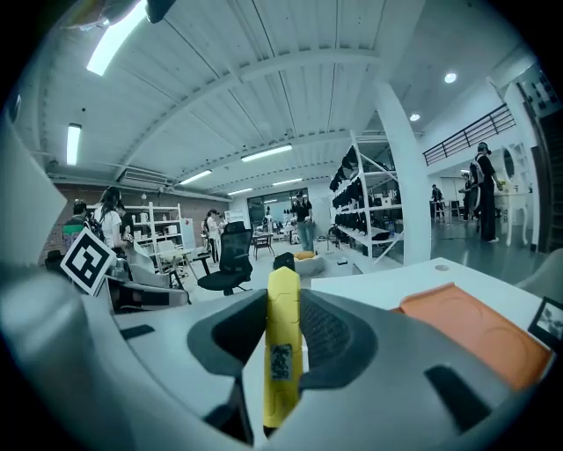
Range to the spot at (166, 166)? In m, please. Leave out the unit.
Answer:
2.91
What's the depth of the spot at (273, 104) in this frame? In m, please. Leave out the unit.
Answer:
1.80
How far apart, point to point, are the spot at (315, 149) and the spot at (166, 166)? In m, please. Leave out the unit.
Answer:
4.42
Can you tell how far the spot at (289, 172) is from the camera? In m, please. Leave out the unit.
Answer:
4.79
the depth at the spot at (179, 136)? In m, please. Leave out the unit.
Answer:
1.98
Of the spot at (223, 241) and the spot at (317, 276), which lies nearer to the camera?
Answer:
spot at (223, 241)
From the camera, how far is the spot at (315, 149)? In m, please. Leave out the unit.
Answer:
3.59
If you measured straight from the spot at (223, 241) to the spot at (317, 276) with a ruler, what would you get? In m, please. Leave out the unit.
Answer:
1.63
